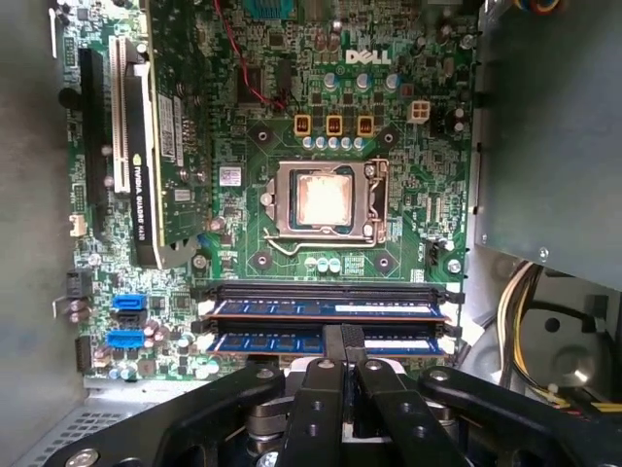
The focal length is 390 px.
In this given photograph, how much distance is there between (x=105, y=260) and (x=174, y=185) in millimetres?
100

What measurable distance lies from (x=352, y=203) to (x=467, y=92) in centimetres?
9.4

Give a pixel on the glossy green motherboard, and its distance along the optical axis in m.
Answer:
(408,175), 0.231 m

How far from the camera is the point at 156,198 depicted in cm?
16.4

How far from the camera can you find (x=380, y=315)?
0.22 m

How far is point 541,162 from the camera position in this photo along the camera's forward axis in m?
0.17

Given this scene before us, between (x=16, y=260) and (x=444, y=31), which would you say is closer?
(x=16, y=260)

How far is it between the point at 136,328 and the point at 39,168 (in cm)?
11.0

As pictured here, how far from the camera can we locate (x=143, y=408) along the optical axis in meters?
0.26

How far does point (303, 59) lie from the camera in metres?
0.23

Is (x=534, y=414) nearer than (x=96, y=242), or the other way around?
(x=534, y=414)

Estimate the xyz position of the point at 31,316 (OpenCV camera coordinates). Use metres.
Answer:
(-0.153, 0.043, 0.208)

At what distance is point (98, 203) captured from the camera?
9.10 inches

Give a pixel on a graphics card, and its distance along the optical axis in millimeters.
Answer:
(160, 146), 163 millimeters

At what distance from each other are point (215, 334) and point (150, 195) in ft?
0.33

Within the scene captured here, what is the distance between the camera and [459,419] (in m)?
0.10

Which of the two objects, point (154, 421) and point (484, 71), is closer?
point (154, 421)

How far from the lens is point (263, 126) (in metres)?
0.23

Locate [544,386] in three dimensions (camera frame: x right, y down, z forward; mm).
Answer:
(143, 92, 234)
